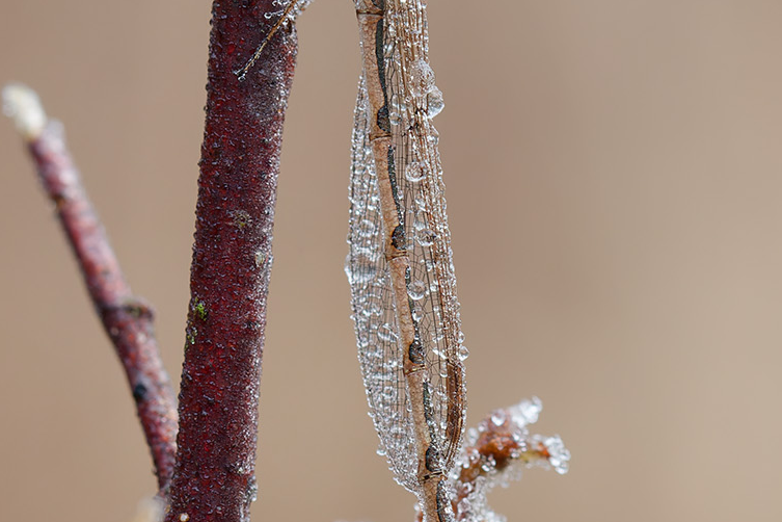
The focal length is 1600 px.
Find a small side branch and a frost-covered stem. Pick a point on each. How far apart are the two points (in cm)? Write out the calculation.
Small side branch: at (100, 276), depth ≈ 6.1 cm
Frost-covered stem: at (235, 174), depth ≈ 5.7 cm
Difference across the image ≈ 0.6 cm
Depth difference = 6.1 − 5.7 = 0.4 cm
Straight-line distance = √(difference across the image² + depth difference²) = √(0.6² + 0.4²) = 0.7 cm
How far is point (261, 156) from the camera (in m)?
0.06
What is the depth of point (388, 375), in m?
0.09
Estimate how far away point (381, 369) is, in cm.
8.9
